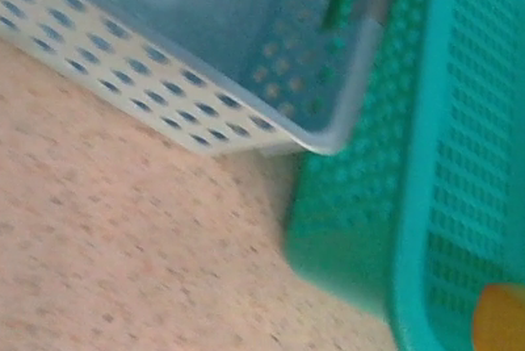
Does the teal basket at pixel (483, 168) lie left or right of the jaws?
right
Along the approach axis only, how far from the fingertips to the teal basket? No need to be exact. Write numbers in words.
twenty-three centimetres
